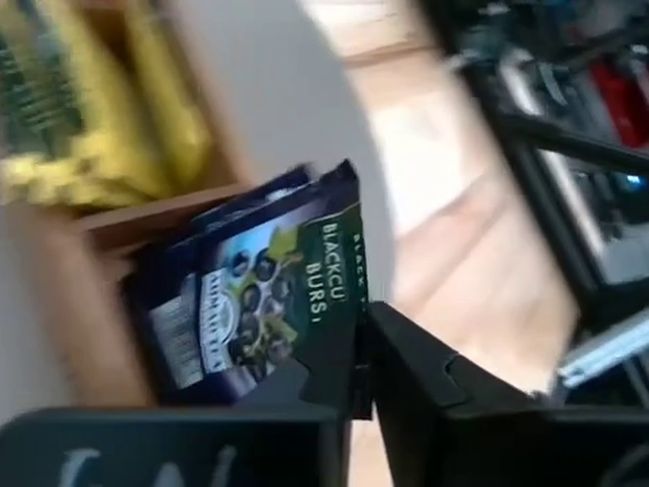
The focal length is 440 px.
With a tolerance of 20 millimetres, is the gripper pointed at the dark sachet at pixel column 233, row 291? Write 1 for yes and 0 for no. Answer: 0
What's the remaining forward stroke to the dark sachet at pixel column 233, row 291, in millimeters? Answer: 33
